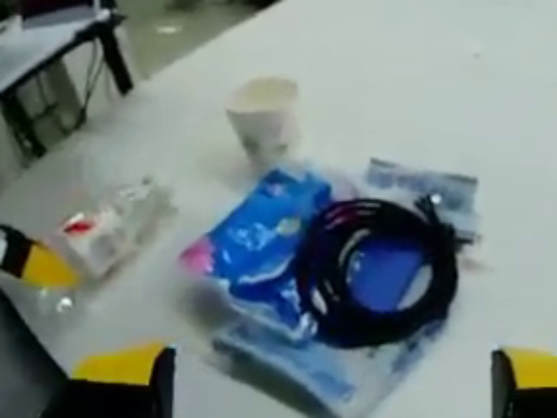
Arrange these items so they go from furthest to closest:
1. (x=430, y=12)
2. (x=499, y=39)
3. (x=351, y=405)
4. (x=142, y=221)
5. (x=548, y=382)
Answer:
(x=430, y=12)
(x=499, y=39)
(x=142, y=221)
(x=351, y=405)
(x=548, y=382)

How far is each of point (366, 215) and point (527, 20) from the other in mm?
597

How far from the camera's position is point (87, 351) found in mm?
291

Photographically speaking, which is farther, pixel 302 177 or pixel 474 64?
pixel 474 64

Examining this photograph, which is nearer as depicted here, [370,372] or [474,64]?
[370,372]

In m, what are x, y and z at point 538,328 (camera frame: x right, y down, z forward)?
(0.170, 0.086, 0.225)

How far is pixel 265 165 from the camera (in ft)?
1.268

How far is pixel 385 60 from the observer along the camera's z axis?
21.63 inches

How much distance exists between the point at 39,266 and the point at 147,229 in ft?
0.419

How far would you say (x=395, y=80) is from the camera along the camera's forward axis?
0.500 m

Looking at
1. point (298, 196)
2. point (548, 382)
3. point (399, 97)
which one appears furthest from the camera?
point (399, 97)

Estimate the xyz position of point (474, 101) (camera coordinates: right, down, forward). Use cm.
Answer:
(23.2, -12.4, 43.1)

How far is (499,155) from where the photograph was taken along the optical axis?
1.164ft

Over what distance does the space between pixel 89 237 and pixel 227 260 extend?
0.123 m

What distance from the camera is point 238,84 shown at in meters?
0.580

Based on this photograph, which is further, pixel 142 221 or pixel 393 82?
pixel 393 82

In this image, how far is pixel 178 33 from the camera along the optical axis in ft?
10.252

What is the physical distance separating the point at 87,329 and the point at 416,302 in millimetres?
259

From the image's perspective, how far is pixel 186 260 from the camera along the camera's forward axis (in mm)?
297

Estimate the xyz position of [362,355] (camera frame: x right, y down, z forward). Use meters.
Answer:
(0.050, 0.092, 0.240)

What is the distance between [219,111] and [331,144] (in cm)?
18.1

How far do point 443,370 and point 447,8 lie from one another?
2.348ft

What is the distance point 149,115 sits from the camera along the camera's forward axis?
56.8cm
